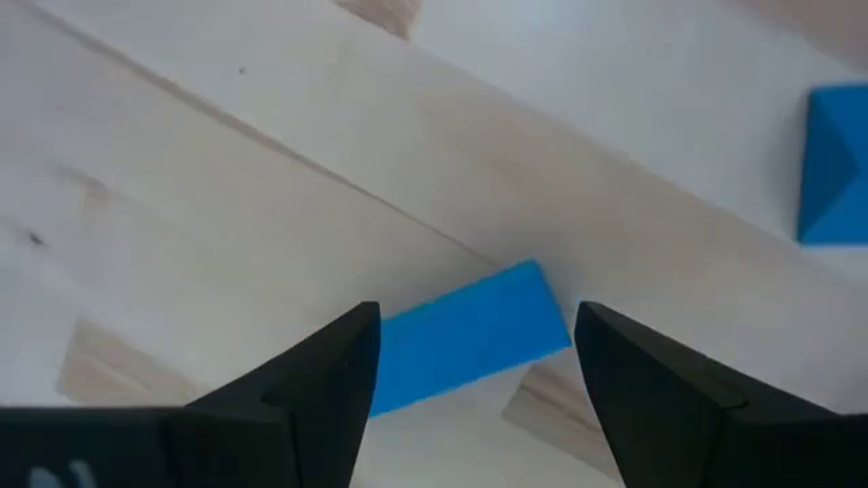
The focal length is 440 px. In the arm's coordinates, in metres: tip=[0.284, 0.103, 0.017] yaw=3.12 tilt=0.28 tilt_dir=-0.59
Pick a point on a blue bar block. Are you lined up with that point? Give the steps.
Blue bar block: pixel (461, 338)
Going straight down, the gripper lands at: (491, 298)
Offset right in the image ≈ -0.008 m
Offset up in the image ≈ -0.012 m
Image right, in the arm's axes = (cos(yaw), sin(yaw)) = (cos(3.12), sin(3.12)) = (-1.000, 0.022)
Image up, in the arm's axes = (-sin(yaw), cos(yaw)) = (-0.022, -1.000)
Move = offset right × image right + offset up × image up = -0.008 × (-1.000, 0.022) + (-0.012) × (-0.022, -1.000) = (0.008, 0.012) m
New position = tip + move = (0.284, 0.103) + (0.008, 0.012) = (0.292, 0.115) m
Length of the move = √(0.008² + 0.012²) = 0.014 m
Lined up (within 0.02 m)? 0.014 < 0.02, so yes
